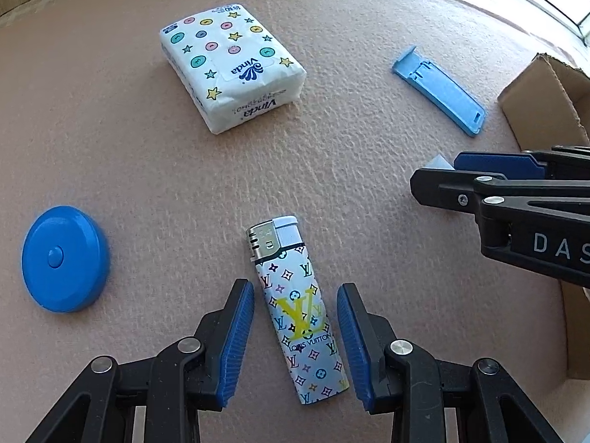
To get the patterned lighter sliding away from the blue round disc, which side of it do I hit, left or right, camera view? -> left
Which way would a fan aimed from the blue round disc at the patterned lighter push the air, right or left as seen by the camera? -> right
